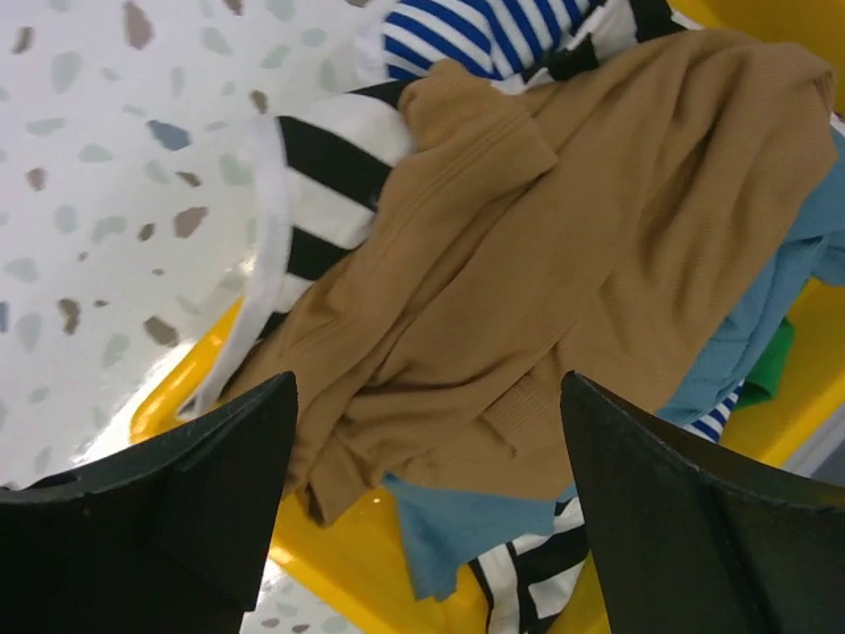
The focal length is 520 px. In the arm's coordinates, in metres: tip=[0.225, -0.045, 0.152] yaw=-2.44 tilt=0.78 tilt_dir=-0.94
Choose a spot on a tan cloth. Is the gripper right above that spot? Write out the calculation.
Tan cloth: at (582, 223)
Going straight down, the gripper lands at: (419, 354)
Error right in the image ≈ 0.061 m
Error up in the image ≈ 0.051 m
Image right, in the arm's axes = (cos(yaw), sin(yaw)) = (cos(-2.44), sin(-2.44)) = (-0.764, -0.645)
Image up, in the arm's axes = (-sin(yaw), cos(yaw)) = (0.645, -0.764)
Move = error right × image right + error up × image up = 0.061 × (-0.764, -0.645) + 0.051 × (0.645, -0.764) = (-0.014, -0.078) m
Goal = tip + move = (0.225, -0.045) + (-0.014, -0.078) = (0.211, -0.123) m
Length of the move = √((-0.014)² + (-0.078)²) = 0.079 m
Lined up (within 0.02 m)? 0.079 ≥ 0.02, so no
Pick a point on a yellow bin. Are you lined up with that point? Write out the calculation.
Yellow bin: at (350, 562)
Going straight down, the gripper lands at: (419, 354)
Error right in the image ≈ -0.033 m
Error up in the image ≈ -0.112 m
Image right, in the arm's axes = (cos(yaw), sin(yaw)) = (cos(-2.44), sin(-2.44)) = (-0.764, -0.645)
Image up, in the arm's axes = (-sin(yaw), cos(yaw)) = (0.645, -0.764)
Move = error right × image right + error up × image up = -0.033 × (-0.764, -0.645) + (-0.112) × (0.645, -0.764) = (-0.047, 0.107) m
Goal = tip + move = (0.225, -0.045) + (-0.047, 0.107) = (0.178, 0.062) m
Length of the move = √((-0.047)² + 0.107²) = 0.117 m
Lined up (within 0.02 m)? 0.117 ≥ 0.02, so no
